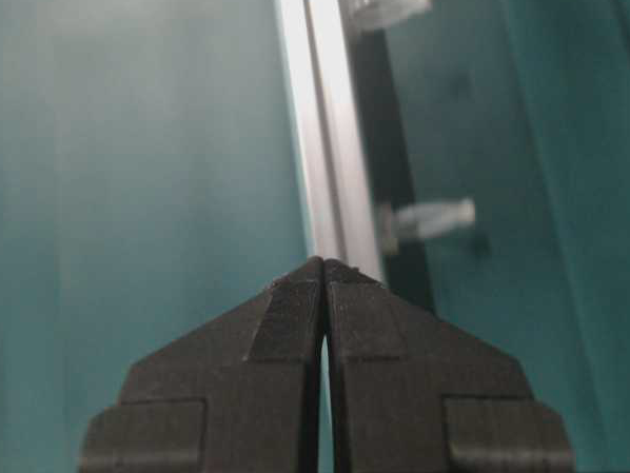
**Is the rail at (323, 123) at a shallower depth than the spot at (103, 172)? Answer in JSON.**
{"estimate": true}

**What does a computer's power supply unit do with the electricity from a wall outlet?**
It converts the AC mains power into the lower-voltage DC power that the components use.

**Nearer to camera: the spot at (591, 283), or the spot at (118, 166)? Answer in JSON.**
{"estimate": "spot at (591, 283)"}

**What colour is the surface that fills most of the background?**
Teal, or blue-green

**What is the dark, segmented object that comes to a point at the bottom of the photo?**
It is the robot's gripper, with its two dark fingers meeting at the tip.

**What's the range from the camera to the spot at (367, 175) (m)? Answer in JSON.**
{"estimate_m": 0.323}

**What's the 3D distance the spot at (552, 162) to the rail at (323, 123) (m)? Answer in JSON.**
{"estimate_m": 0.124}

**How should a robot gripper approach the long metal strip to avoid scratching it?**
Slowly and gently

